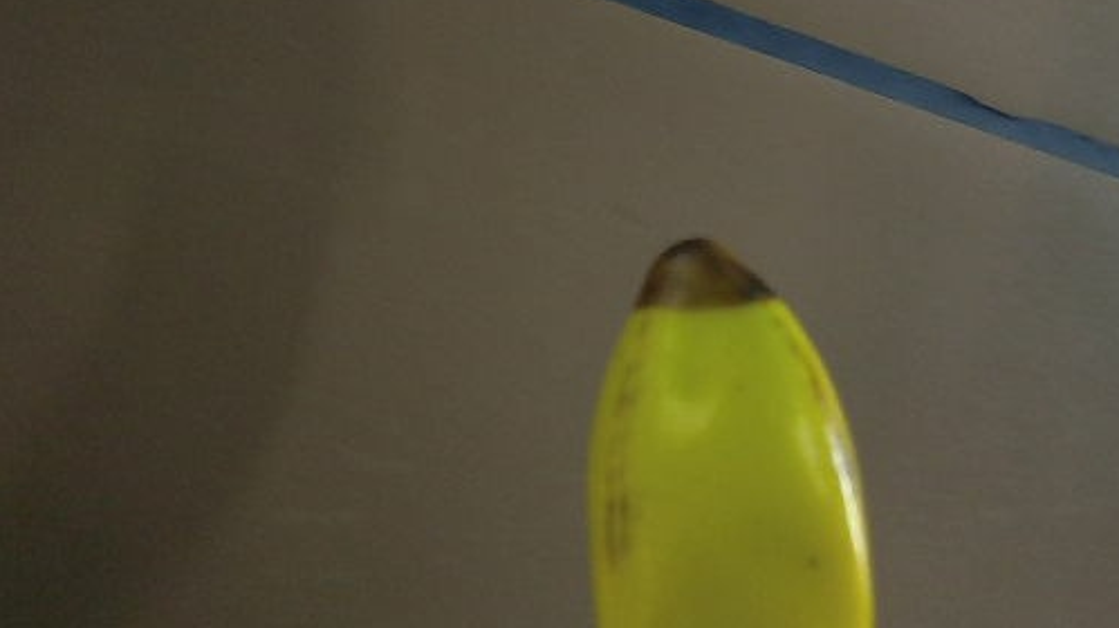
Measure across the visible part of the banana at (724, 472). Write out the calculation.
True span: about 3.2 cm
Endpoints: (590, 472), (855, 472)
Span in the image = 855 - 590 = 265 px
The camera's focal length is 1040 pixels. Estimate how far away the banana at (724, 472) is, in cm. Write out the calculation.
Distance = focal length * true span / span in the image = 1040 * 3.2 / 265 = 12.6 cm
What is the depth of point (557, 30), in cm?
29.9
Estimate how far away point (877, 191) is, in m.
0.32
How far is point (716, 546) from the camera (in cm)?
11.5
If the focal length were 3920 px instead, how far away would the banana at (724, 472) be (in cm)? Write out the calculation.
Distance = focal length * true span / span in the image = 3920 * 3.2 / 265 = 47.3 cm
